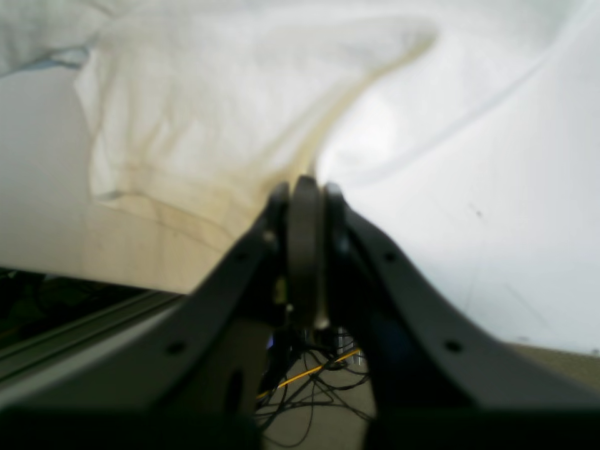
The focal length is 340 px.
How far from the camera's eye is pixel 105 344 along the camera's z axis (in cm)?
23.5

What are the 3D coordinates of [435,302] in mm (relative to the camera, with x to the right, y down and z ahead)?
(27, 16, 67)

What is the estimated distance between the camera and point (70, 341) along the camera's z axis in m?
0.240

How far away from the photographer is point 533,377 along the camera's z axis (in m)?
0.051

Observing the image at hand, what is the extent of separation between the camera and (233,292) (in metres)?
0.073

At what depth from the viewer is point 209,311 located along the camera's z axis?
0.223 ft

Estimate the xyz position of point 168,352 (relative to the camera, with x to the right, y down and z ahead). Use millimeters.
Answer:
(-22, 21, 58)

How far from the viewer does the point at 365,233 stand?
0.092 meters

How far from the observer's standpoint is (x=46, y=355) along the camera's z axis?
22.7 cm

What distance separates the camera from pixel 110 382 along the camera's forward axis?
2.05 inches

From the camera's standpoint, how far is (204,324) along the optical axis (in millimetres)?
65

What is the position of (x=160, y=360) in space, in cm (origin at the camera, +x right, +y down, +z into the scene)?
(-2.2, 2.2, 5.6)
